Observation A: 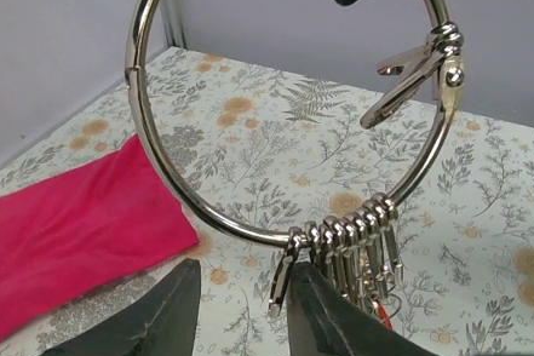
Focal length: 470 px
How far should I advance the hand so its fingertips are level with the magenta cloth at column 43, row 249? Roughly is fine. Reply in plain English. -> The magenta cloth at column 43, row 249 is 22 centimetres ahead.
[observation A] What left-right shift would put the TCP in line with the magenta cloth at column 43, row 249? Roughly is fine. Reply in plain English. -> Roughly 23 centimetres to the left.
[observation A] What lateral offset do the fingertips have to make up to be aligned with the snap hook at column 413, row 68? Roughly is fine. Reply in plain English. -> My estimate is 5 centimetres to the right.
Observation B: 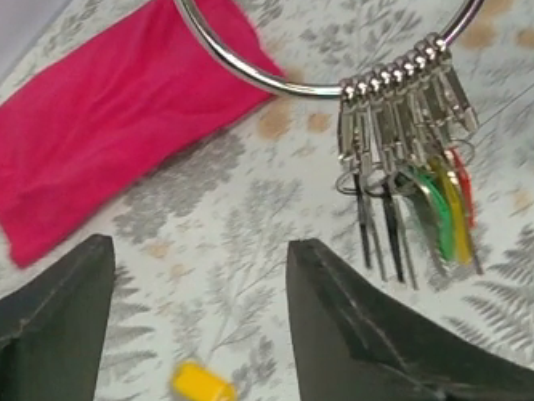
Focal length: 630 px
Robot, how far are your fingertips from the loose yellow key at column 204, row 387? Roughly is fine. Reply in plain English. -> 30 centimetres away.
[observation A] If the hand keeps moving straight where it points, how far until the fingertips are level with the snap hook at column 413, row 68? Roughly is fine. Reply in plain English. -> 3 centimetres from the fingertips.
